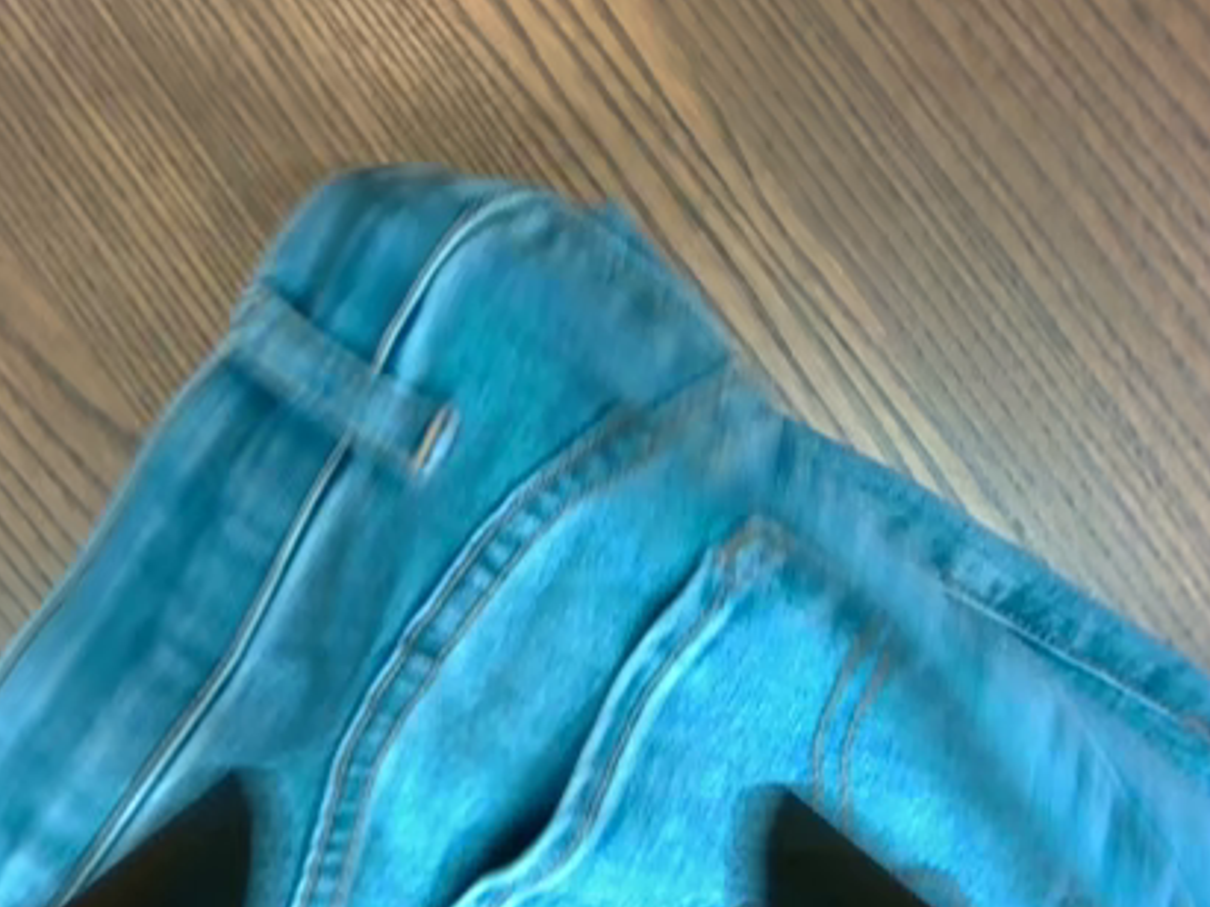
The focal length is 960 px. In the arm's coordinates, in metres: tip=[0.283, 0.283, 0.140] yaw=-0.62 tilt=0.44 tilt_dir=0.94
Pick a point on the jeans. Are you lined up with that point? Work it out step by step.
Jeans: pixel (496, 593)
Going straight down, the gripper lands at: (507, 624)
Gap right in the picture ≈ -0.002 m
Gap up in the picture ≈ 0.007 m
Picture right, in the arm's axes = (cos(yaw), sin(yaw)) = (cos(-0.62), sin(-0.62)) = (0.814, -0.581)
Picture up, in the arm's axes = (-sin(yaw), cos(yaw)) = (0.581, 0.814)
Move = gap right × picture right + gap up × picture up = -0.002 × (0.814, -0.581) + 0.007 × (0.581, 0.814) = (0.002, 0.007) m
Goal = tip + move = (0.283, 0.283) + (0.002, 0.007) = (0.285, 0.290) m
Length of the move = √(0.002² + 0.007²) = 0.007 m
Lined up (within 0.02 m)? 0.007 < 0.02, so yes
